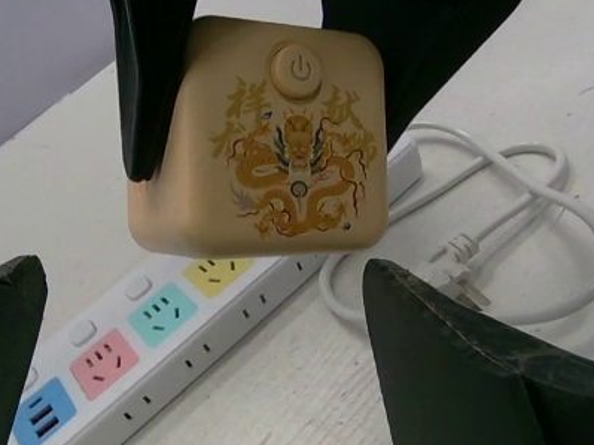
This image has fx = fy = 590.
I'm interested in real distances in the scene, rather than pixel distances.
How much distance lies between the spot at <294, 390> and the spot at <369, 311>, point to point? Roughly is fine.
approx. 17 centimetres
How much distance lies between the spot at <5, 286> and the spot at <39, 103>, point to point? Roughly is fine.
approx. 63 centimetres
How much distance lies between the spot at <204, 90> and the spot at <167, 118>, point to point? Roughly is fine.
approx. 1 centimetre
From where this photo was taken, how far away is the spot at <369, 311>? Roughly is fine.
approx. 15 centimetres
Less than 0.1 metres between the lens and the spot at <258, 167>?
no
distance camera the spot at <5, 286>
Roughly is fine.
approx. 12 centimetres
